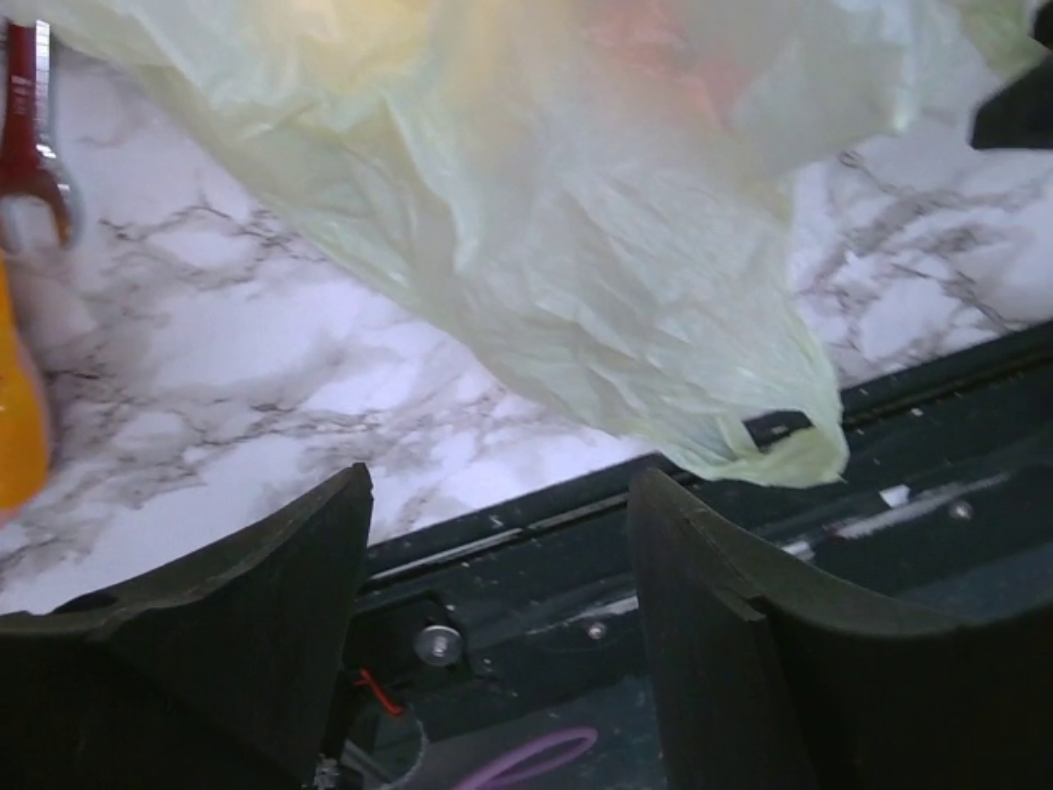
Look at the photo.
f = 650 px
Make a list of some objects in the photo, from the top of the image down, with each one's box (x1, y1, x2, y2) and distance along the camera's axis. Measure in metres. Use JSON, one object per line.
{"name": "black plastic object", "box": [971, 3, 1053, 150], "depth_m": 0.184}
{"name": "red wrench", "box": [0, 21, 76, 252], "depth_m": 0.314}
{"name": "orange bottle", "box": [0, 257, 49, 525], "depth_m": 0.308}
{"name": "black plastic object", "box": [346, 323, 1053, 790], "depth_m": 0.412}

